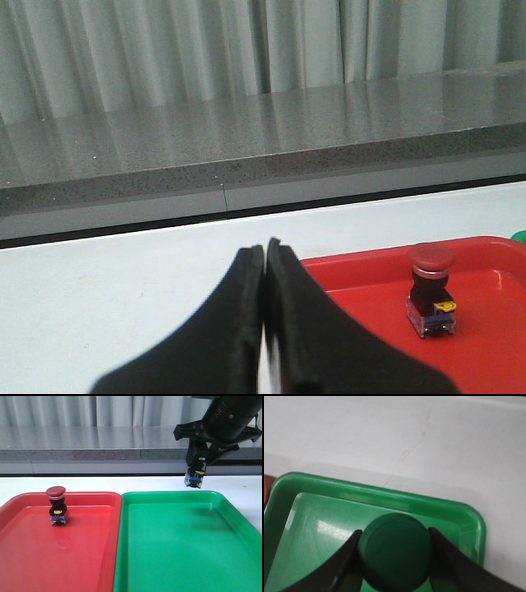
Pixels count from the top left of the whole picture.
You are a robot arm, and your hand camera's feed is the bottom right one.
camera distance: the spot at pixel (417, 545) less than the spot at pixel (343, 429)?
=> yes
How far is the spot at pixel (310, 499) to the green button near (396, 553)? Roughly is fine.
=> ~202 millimetres
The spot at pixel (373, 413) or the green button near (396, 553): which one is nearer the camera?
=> the green button near (396, 553)
